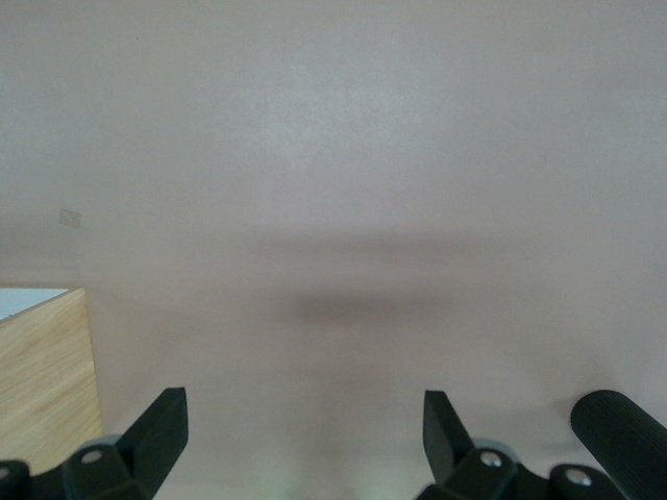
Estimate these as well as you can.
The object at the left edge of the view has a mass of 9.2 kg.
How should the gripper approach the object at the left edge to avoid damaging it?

Slowly, without knocking its corner.

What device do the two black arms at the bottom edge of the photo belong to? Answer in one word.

Gripper

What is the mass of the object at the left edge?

The object at the left edge has a mass of 9.2 kg.

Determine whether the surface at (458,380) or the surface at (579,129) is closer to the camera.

the surface at (579,129)

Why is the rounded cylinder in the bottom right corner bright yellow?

It isn't yellow; it's black.

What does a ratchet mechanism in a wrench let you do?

Turn a fastener without repositioning the wrench

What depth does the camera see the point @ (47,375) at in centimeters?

52.3 cm

